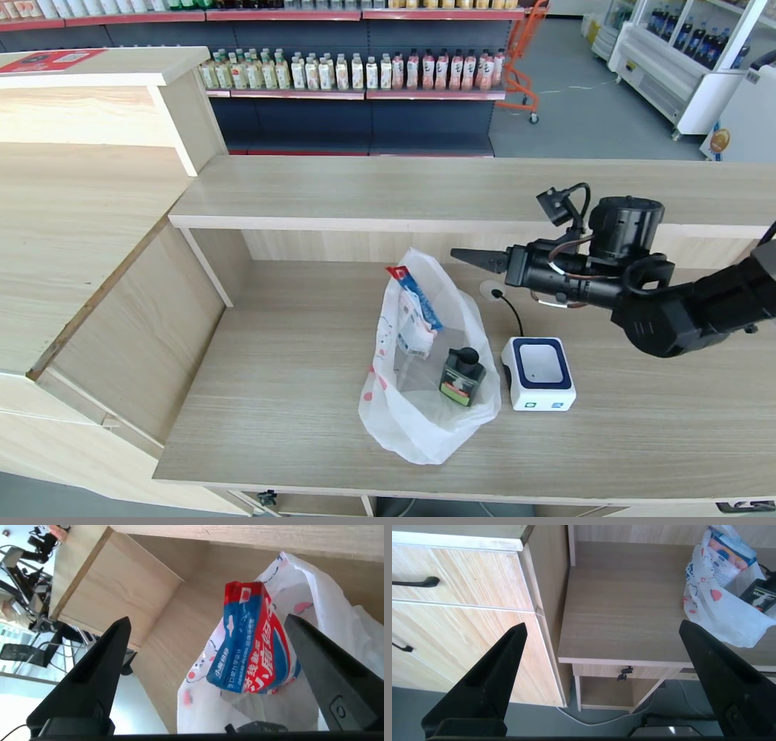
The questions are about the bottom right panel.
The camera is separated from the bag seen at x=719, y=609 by 17.0 inches.
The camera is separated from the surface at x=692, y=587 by 20.3 inches.
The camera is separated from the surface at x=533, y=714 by 40.7 inches.
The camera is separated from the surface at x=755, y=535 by 25.2 inches.
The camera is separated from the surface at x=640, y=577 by 23.4 inches.
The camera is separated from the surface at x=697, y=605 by 18.7 inches.
